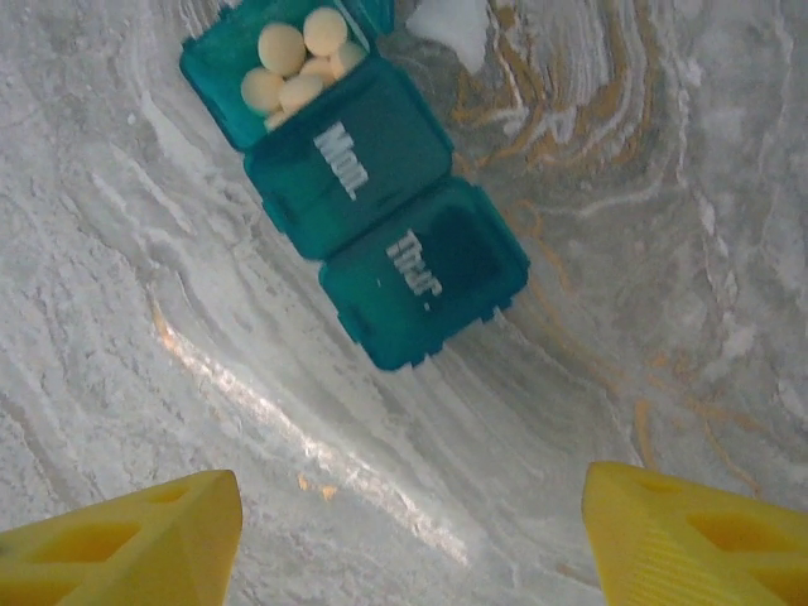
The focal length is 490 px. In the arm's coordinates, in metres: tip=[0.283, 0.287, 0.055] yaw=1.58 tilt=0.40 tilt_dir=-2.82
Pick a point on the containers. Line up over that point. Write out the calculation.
Containers: at (360, 171)
Spot straight below the gripper: (429, 427)
Error right in the image ≈ -0.010 m
Error up in the image ≈ 0.063 m
Image right, in the arm's axes = (cos(yaw), sin(yaw)) = (cos(1.58), sin(1.58)) = (-0.009, 1.000)
Image up, in the arm's axes = (-sin(yaw), cos(yaw)) = (-1.000, -0.009)
Move = error right * image right + error up * image up = -0.010 * (-0.009, 1.000) + 0.063 * (-1.000, -0.009) = (-0.063, -0.011) m
Goal = tip + move = (0.283, 0.287) + (-0.063, -0.011) = (0.220, 0.276) m
Length of the move = sqrt((-0.063)^2 + (-0.011)^2) = 0.064 m
Lined up before the move (within 0.02 m)? 0.064 >= 0.02, so no
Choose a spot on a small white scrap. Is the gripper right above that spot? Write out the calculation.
Small white scrap: at (448, 27)
Spot straight below the gripper: (429, 427)
Error right in the image ≈ 0.007 m
Error up in the image ≈ 0.102 m
Image right, in the arm's axes = (cos(yaw), sin(yaw)) = (cos(1.58), sin(1.58)) = (-0.009, 1.000)
Image up, in the arm's axes = (-sin(yaw), cos(yaw)) = (-1.000, -0.009)
Move = error right * image right + error up * image up = 0.007 * (-0.009, 1.000) + 0.102 * (-1.000, -0.009) = (-0.102, 0.006) m
Goal = tip + move = (0.283, 0.287) + (-0.102, 0.006) = (0.181, 0.293) m
Length of the move = sqrt((-0.102)^2 + 0.006^2) = 0.102 m
Lined up (within 0.02 m)? 0.102 >= 0.02, so no
